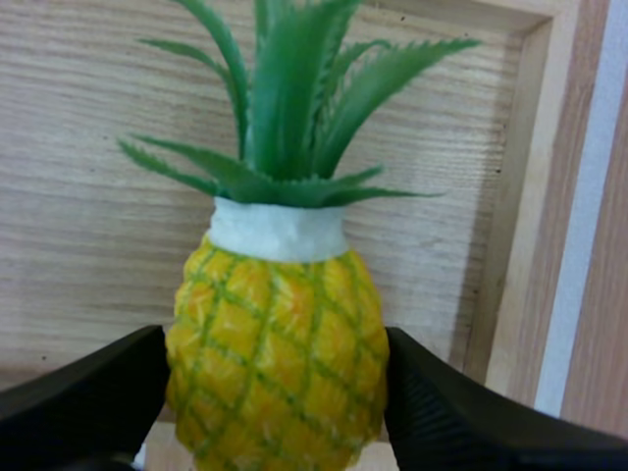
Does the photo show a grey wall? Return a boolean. False
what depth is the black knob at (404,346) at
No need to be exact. Black knob not found.
